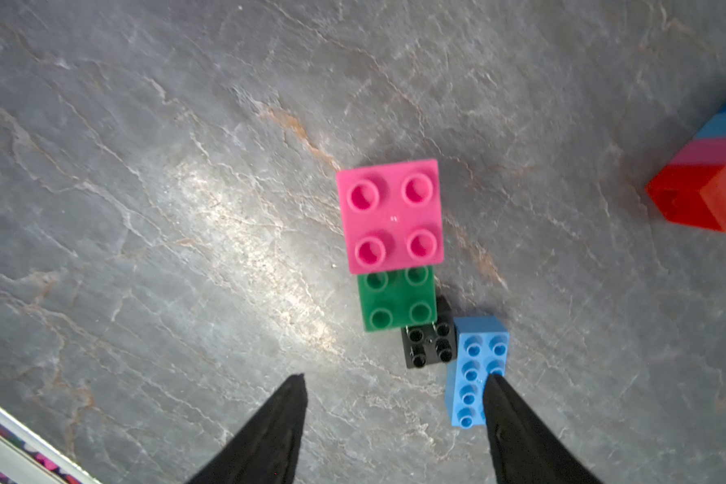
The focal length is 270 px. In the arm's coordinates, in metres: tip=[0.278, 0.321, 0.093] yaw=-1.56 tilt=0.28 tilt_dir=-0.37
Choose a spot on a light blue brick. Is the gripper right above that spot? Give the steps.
Light blue brick: pixel (484, 336)
Spot straight below the gripper: (380, 295)
Offset right in the picture ≈ 0.061 m
Offset up in the picture ≈ -0.019 m
Picture right, in the arm's axes = (cos(yaw), sin(yaw)) = (cos(-1.56), sin(-1.56)) = (0.011, -1.000)
Picture up, in the arm's axes = (-sin(yaw), cos(yaw)) = (1.000, 0.011)
Move = offset right * picture right + offset up * picture up = 0.061 * (0.011, -1.000) + (-0.019) * (1.000, 0.011) = (-0.018, -0.061) m
Target = tip + move = (0.278, 0.321) + (-0.018, -0.061) = (0.260, 0.260) m
Distance to move = sqrt((-0.018)^2 + (-0.061)^2) = 0.064 m
Lined up (within 0.02 m)? 0.064 >= 0.02, so no
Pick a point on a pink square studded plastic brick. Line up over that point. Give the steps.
Pink square studded plastic brick: pixel (389, 195)
Spot straight below the gripper: (380, 295)
Offset right in the picture ≈ -0.002 m
Offset up in the picture ≈ 0.064 m
Picture right, in the arm's axes = (cos(yaw), sin(yaw)) = (cos(-1.56), sin(-1.56)) = (0.011, -1.000)
Picture up, in the arm's axes = (-sin(yaw), cos(yaw)) = (1.000, 0.011)
Move = offset right * picture right + offset up * picture up = -0.002 * (0.011, -1.000) + 0.064 * (1.000, 0.011) = (0.064, 0.003) m
Target = tip + move = (0.278, 0.321) + (0.064, 0.003) = (0.342, 0.324) m
Distance to move = sqrt(0.064^2 + 0.003^2) = 0.064 m
Lined up to begin with (within 0.02 m)? 0.064 >= 0.02, so no
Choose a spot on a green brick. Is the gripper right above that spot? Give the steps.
Green brick: pixel (397, 293)
Spot straight below the gripper: (380, 295)
Offset right in the picture ≈ 0.002 m
Offset up in the picture ≈ 0.026 m
Picture right, in the arm's axes = (cos(yaw), sin(yaw)) = (cos(-1.56), sin(-1.56)) = (0.011, -1.000)
Picture up, in the arm's axes = (-sin(yaw), cos(yaw)) = (1.000, 0.011)
Move = offset right * picture right + offset up * picture up = 0.002 * (0.011, -1.000) + 0.026 * (1.000, 0.011) = (0.026, -0.002) m
Target = tip + move = (0.278, 0.321) + (0.026, -0.002) = (0.304, 0.319) m
Distance to move = sqrt(0.026^2 + (-0.002)^2) = 0.026 m
Lined up (within 0.02 m)? 0.026 >= 0.02, so no
